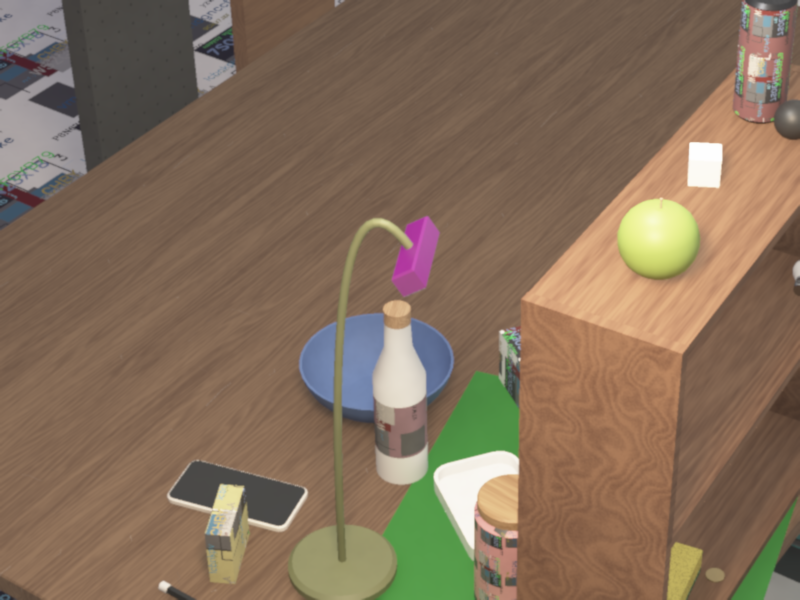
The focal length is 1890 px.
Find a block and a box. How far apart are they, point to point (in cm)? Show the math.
Block: at (704, 164), depth ≈ 179.7 cm
Box: at (227, 534), depth ≈ 201.6 cm
Gap across the image ≈ 60.5 cm
Depth gap = 201.6 - 179.7 = 21.9 cm
Straight-line distance = √(gap across the image² + depth gap²) = √(60.5² + 21.9²) = 64.3 cm
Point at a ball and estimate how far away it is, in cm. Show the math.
Pixel: (788, 119)
Edges: (786, 101), (786, 138)
Size in the image = 138 - 101 = 37 px
True size ≈ 3.6 cm
Distance = focal length · true size / size in the image = 1890 · 3.6 / 37 = 183.9 cm
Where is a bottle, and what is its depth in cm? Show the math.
Pixel: (399, 401)
Edges: (373, 393), (425, 391)
Size in the image = √((425 - 373)² + (393 - 391)²) = 52 px
True size ≈ 5.8 cm
Distance = focal length · true size / size in the image = 1890 · 5.8 / 52 = 210.8 cm
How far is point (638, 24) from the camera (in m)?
3.04
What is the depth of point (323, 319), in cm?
243.4
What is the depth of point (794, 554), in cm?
297.2
